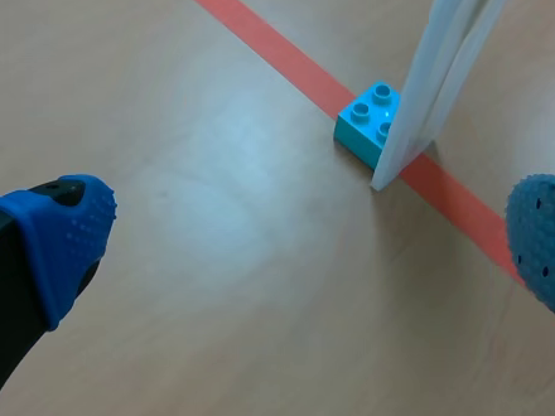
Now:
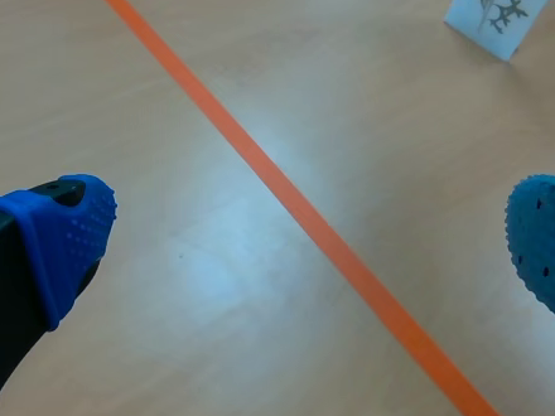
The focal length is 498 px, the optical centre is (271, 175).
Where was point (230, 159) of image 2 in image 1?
[219, 40]
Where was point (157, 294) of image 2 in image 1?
[135, 257]
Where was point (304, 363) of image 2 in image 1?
[380, 335]
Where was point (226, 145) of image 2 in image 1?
[210, 21]
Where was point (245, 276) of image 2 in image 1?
[268, 211]
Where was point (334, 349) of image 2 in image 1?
[423, 306]
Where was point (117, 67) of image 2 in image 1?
out of view
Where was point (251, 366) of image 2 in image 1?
[299, 350]
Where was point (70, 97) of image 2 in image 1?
out of view
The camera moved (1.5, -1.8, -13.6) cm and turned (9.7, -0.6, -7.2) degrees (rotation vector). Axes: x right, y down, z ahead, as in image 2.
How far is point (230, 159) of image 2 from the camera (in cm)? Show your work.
Match in image 1: (219, 40)
Lens distortion: small
Corrected for the turn = (219, 40) rotated by (-9.7, 0.6, 7.2) degrees = (237, 122)
Shift in y = 122 - 159 = -37 px
Pixels from centre = 122 - 175 = -53 px
Depth = (focal length * move down - pixels from centre * move ahead) / shift = (498 * (-1.8) - (-53) * (-13.6)) / (-37) = (-896.4 - 720.8) / (-37) = -1617.2 / (-37) = 43.7 cm
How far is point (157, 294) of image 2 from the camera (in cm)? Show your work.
Match in image 1: (135, 257)
Lens distortion: small
Corrected for the turn = (135, 257) rotated by (-9.7, 0.6, 7.2) degrees = (120, 328)
Shift in x = 120 - 157 = -37 px
Pixels from centre = 120 - 271 = -151 px
Depth = (focal length * move right - pixels from centre * move ahead) / shift = (498 * 1.5 - (-151) * (-13.6)) / (-37) = (747 - 2053.6) / (-37) = -1306.6 / (-37) = 35.3 cm
